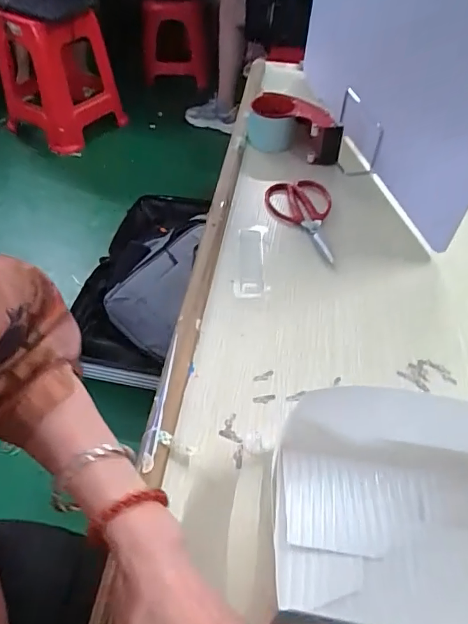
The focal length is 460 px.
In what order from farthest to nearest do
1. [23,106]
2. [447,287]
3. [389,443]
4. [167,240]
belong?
1. [23,106]
2. [167,240]
3. [447,287]
4. [389,443]

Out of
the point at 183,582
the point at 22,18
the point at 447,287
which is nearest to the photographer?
the point at 183,582

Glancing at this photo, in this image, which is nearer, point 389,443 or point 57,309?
point 57,309

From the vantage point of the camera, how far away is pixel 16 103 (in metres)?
2.159

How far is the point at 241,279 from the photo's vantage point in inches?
23.67

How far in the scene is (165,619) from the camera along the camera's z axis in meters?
0.275

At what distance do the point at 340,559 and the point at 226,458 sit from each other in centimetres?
13.1

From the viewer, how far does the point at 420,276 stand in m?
0.603

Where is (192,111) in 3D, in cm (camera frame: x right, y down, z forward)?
(-19.7, -94.0, 218.3)

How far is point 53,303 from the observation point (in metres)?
0.341

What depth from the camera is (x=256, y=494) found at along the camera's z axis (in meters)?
0.420

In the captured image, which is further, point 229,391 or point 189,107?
point 189,107

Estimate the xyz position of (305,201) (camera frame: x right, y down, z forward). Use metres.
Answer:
(0.112, -0.172, 0.723)

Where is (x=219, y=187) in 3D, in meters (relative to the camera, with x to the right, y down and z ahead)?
(-0.023, -0.193, 0.717)

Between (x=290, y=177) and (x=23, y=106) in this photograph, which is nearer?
(x=290, y=177)

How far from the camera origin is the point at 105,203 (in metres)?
1.858

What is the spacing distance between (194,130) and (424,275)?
186.7 centimetres

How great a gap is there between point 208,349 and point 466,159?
121.1 cm

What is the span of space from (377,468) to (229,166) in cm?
53.4

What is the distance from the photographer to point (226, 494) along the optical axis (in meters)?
0.418

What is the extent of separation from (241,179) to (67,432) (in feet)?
1.762

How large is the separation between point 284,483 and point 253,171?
1.789 feet

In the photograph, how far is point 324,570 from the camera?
385 mm
